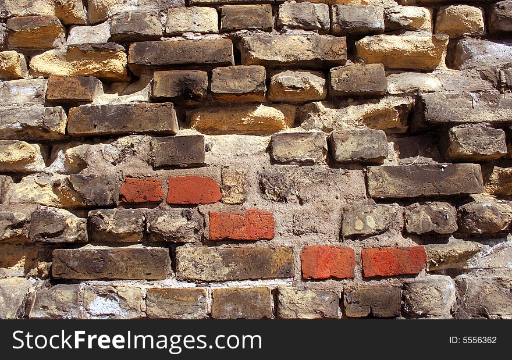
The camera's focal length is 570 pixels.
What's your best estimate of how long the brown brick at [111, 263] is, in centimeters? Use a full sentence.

Judging from the image, the brown brick at [111, 263] is about 22.9 cm long.

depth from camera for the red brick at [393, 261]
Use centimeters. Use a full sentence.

The camera sees the red brick at [393, 261] at a depth of 113.1 cm.

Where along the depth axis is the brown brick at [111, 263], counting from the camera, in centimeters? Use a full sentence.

The brown brick at [111, 263] is at a depth of 112.7 cm.

